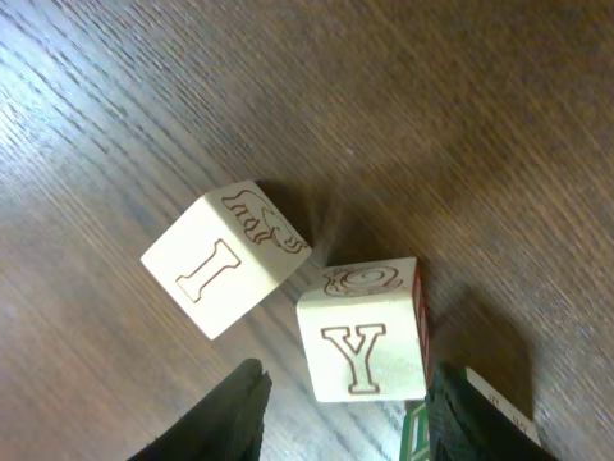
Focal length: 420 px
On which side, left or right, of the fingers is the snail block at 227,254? left
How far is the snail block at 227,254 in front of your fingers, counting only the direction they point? about 24 millimetres
